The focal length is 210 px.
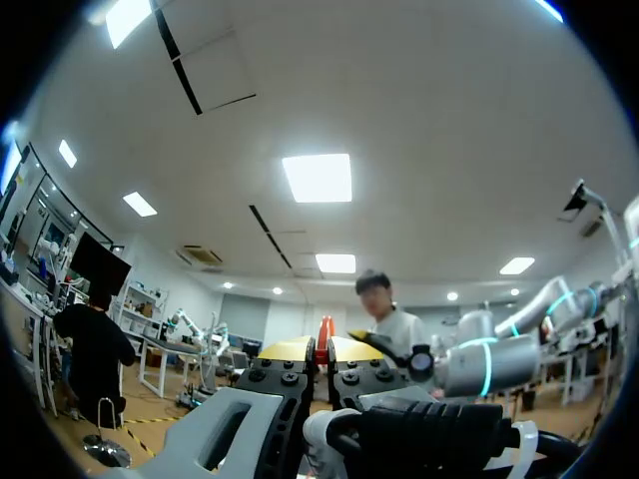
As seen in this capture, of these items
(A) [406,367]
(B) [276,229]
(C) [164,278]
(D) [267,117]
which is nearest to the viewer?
(A) [406,367]

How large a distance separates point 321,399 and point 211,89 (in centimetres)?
550.1

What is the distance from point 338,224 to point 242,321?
4.58m

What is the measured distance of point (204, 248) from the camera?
3.59 meters

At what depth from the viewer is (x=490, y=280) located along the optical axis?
3.74 metres

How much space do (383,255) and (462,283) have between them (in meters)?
2.19

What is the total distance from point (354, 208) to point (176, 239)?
11.083 feet

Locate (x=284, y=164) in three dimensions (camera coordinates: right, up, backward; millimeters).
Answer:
(-363, 747, -1780)

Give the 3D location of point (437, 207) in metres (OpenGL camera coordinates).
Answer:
(1.287, 0.455, -2.131)

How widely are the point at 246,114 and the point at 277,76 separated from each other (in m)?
0.43

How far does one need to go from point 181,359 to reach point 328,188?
4965 millimetres

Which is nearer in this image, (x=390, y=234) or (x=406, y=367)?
(x=406, y=367)

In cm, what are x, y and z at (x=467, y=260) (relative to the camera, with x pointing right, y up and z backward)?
(252.5, -24.5, -311.2)

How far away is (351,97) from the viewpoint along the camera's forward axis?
48.40 inches

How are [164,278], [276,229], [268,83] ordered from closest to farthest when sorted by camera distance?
[268,83] → [276,229] → [164,278]

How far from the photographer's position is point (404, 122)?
53.24 inches

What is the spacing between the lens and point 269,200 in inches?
91.29

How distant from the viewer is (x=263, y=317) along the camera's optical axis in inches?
217.01

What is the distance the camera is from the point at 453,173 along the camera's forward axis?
168.4cm

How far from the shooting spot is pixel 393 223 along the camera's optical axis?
8.166ft

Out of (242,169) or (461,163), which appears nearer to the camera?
(461,163)

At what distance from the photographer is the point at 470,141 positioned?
1.33 meters
